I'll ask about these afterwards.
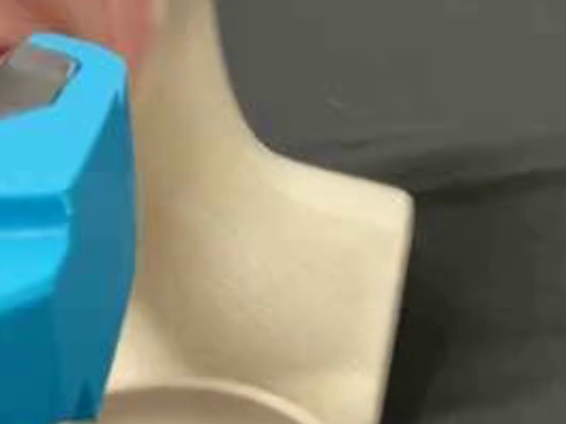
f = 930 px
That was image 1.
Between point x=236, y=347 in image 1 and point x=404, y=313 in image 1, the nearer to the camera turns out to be point x=236, y=347 in image 1.
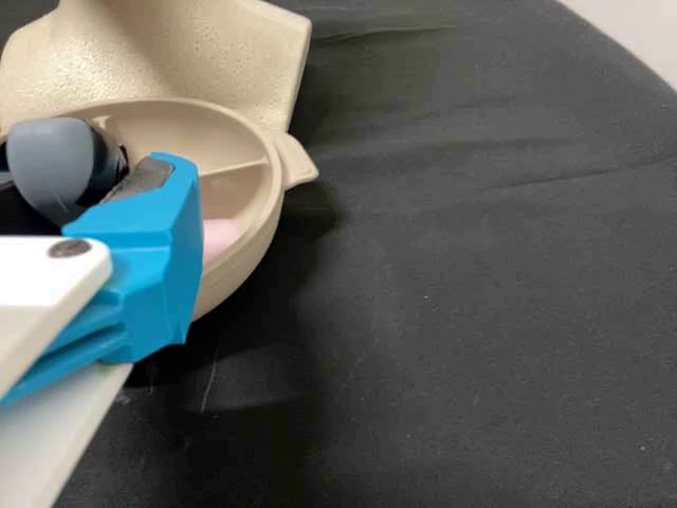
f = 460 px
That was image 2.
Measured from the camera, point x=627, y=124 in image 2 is 35 cm away.
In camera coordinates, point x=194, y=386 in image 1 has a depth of 35 cm.
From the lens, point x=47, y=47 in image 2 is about 30 cm away.
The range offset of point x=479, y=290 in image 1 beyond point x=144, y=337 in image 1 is 9 cm.
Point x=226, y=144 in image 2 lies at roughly 29 cm from the camera.
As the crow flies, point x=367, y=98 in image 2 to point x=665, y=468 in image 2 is 32 cm.
